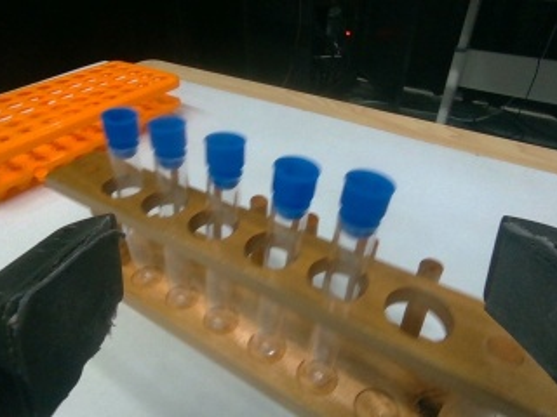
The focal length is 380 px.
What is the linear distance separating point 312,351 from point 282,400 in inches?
1.12

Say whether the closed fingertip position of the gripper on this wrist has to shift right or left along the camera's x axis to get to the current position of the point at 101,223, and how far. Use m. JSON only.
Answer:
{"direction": "left", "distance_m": 0.042}

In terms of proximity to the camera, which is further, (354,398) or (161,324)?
(161,324)

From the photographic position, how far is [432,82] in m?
2.065

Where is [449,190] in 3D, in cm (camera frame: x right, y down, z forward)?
(15.0, -1.6, 33.7)

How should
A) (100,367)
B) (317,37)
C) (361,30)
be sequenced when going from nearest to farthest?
(100,367) < (317,37) < (361,30)

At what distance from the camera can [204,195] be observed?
185 millimetres

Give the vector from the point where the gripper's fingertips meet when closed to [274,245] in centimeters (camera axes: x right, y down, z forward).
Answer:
(-0.6, 0.8, 3.6)

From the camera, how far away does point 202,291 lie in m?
0.226

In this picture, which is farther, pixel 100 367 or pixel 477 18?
pixel 477 18

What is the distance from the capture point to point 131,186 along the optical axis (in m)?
0.182

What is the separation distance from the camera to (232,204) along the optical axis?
15.9 centimetres

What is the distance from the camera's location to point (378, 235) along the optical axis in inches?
11.43

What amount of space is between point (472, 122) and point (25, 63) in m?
1.841

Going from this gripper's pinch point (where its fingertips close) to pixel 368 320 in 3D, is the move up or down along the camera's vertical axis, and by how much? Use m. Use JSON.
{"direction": "down", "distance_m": 0.031}

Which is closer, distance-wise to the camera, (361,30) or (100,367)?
(100,367)

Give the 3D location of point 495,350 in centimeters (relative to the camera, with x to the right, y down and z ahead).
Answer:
(6.8, 4.5, 12.1)

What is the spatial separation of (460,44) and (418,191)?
1419 mm

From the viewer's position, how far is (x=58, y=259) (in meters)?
0.065

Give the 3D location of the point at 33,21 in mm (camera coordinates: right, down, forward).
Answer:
(-739, -565, 1105)

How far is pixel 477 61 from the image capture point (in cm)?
151.4

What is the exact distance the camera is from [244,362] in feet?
0.631

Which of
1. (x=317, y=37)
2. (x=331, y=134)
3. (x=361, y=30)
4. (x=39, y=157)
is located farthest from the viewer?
(x=361, y=30)

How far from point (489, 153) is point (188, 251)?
391mm

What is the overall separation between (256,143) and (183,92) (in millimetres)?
184

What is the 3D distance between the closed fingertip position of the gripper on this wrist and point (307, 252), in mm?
44

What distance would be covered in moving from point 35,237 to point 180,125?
203 millimetres
